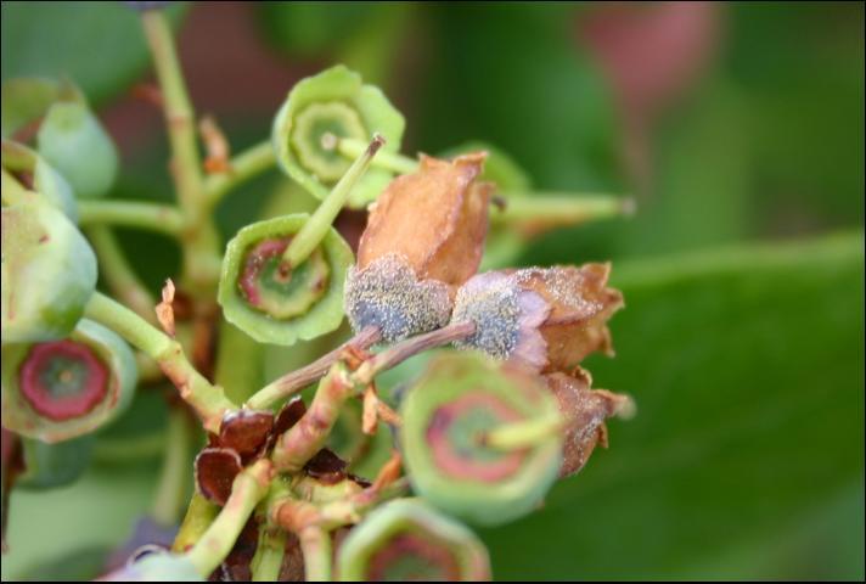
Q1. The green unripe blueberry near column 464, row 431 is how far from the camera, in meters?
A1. The depth is 0.088 meters.

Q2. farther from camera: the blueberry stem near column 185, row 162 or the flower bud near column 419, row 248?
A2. The blueberry stem.

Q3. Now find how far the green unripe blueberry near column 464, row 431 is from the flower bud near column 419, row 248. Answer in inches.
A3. Close to 0.6 inches.

